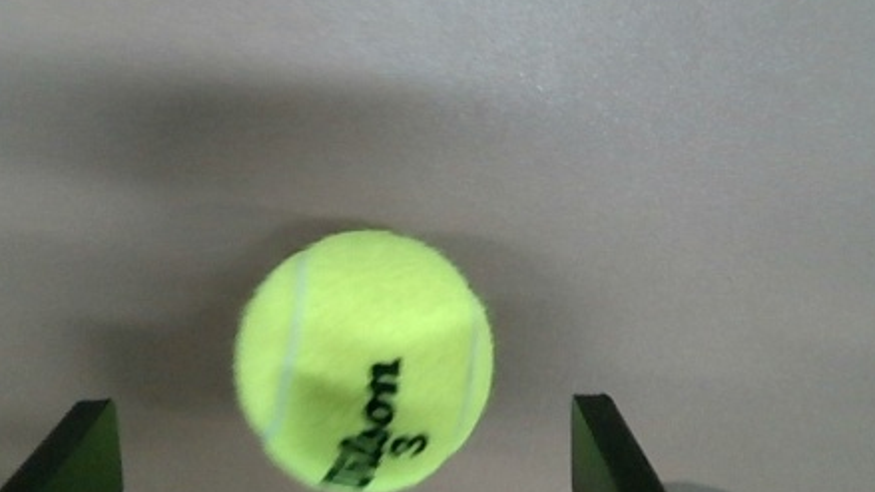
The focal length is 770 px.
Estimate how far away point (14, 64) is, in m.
0.229
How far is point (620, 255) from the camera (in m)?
0.239
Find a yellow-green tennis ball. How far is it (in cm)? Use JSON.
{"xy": [363, 353], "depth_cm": 18.9}
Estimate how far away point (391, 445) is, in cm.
19.3
